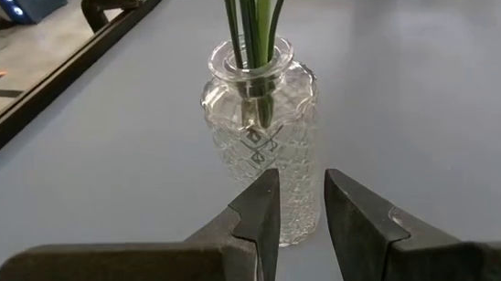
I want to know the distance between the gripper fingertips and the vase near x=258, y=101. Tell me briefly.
About 0.039m straight-line.

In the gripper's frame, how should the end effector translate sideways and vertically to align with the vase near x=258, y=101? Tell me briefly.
The gripper should go 0.017m to the left and 0.025m up.

